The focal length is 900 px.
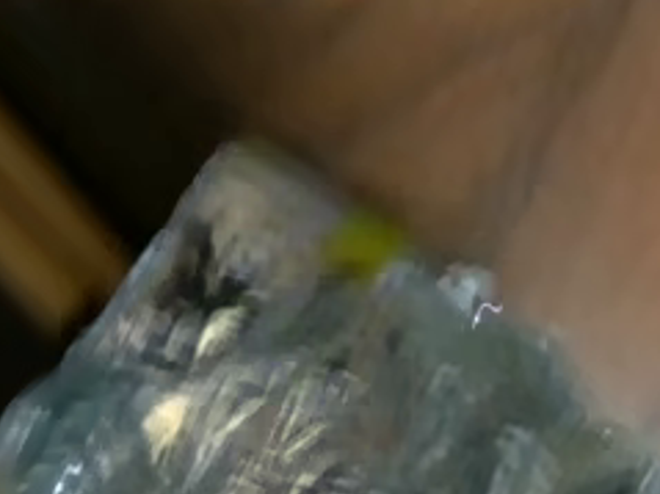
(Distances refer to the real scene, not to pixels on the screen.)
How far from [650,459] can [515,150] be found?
0.175 feet

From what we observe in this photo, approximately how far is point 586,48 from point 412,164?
3.2 centimetres

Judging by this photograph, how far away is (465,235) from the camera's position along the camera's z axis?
0.439ft

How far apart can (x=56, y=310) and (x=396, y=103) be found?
0.181 ft

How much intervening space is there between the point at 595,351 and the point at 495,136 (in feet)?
0.120

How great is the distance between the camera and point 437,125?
5.25 inches

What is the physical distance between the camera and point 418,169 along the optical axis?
133 millimetres

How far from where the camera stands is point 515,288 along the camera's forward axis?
134mm

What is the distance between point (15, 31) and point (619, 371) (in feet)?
0.327

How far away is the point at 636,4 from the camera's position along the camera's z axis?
0.448 feet

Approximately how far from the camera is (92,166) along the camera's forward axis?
0.129 m

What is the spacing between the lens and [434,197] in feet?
0.438

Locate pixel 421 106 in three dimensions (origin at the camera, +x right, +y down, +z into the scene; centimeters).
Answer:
(1.4, -2.0, 13.3)

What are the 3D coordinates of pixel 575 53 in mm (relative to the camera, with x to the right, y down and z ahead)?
(37, -29, 136)

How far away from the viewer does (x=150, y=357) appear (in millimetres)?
104

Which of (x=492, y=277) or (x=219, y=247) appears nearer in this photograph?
(x=219, y=247)

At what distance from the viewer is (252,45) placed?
0.431 ft

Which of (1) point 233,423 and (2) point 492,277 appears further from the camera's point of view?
(2) point 492,277

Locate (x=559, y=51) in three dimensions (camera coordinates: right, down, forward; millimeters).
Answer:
(35, -29, 135)
